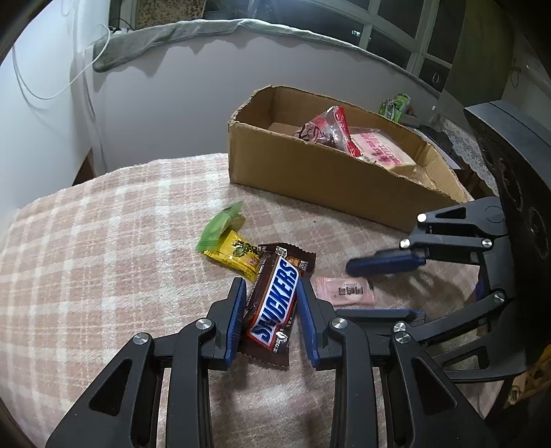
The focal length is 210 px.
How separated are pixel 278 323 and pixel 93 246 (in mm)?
158

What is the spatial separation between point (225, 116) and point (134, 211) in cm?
52.6

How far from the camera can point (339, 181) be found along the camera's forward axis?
16.5 centimetres

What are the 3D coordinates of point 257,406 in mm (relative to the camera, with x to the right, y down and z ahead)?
(-8, 99, 88)

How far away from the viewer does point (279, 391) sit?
9.6cm

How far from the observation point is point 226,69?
0.455 metres

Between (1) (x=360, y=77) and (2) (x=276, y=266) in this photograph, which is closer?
(2) (x=276, y=266)

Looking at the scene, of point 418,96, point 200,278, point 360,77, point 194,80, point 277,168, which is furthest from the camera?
point 418,96

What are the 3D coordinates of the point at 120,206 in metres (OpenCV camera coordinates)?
(-0.140, -0.021, 0.160)

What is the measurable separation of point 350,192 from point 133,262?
183mm

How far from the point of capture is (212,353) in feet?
0.218

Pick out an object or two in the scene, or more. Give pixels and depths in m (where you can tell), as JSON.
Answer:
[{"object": "white wall", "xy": [45, 137]}, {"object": "cardboard box", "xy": [310, 179], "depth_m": 0.173}, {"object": "green sachet", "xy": [218, 231], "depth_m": 0.153}, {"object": "yellow candy", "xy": [238, 257], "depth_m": 0.141}]

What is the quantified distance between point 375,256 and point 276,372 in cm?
10.3

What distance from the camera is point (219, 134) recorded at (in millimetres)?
612

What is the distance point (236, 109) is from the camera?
0.565 m

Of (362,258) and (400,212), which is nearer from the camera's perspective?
(362,258)

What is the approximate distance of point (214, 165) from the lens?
0.213 metres

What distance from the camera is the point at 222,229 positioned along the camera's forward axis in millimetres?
153
